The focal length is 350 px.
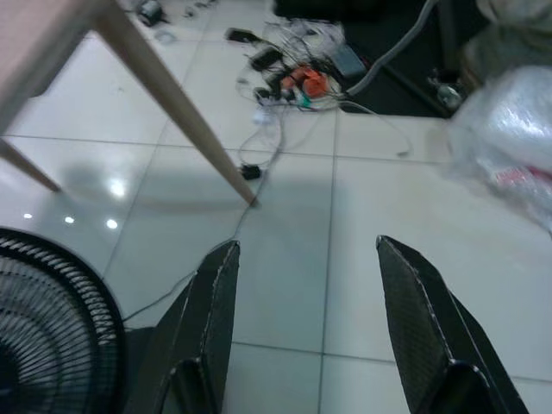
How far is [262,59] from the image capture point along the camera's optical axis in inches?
47.91

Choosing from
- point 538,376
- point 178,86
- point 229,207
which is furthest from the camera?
point 229,207

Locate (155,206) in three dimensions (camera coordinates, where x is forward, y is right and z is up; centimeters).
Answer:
(94.8, -33.3, -0.1)

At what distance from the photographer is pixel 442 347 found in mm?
70

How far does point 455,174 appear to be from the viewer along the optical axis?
3.142 feet

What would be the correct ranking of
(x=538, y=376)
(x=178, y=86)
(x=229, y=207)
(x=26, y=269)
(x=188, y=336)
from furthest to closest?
(x=229, y=207)
(x=538, y=376)
(x=178, y=86)
(x=26, y=269)
(x=188, y=336)

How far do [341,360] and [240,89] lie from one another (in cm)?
86.9

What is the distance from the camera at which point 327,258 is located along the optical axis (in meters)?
0.861

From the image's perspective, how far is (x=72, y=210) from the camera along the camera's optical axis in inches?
37.37

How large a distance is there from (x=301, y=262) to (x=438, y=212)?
1.242 ft

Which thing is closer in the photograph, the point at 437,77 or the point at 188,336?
the point at 188,336

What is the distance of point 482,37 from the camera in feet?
3.264

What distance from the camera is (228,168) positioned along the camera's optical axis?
75.4 cm

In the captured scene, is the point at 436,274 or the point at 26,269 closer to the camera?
the point at 436,274

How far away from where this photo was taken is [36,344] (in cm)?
40.1

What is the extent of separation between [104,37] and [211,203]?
562 mm

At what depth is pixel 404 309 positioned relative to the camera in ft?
0.292

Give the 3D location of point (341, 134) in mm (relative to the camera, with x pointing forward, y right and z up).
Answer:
(1056, 186, 215)

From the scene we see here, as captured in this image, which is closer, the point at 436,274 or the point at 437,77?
the point at 436,274

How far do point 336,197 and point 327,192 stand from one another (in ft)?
0.096

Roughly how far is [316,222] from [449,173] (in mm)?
399

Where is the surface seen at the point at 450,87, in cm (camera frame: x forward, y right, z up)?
(103.5, 50.2, 34.8)

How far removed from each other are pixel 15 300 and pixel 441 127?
3.512 ft
